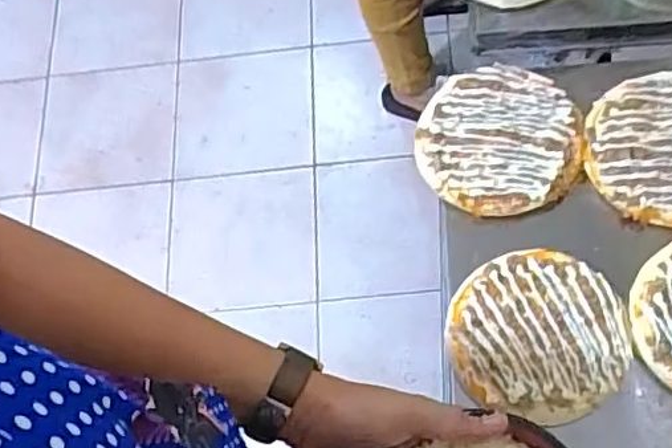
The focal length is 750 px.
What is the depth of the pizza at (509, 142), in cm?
69.7
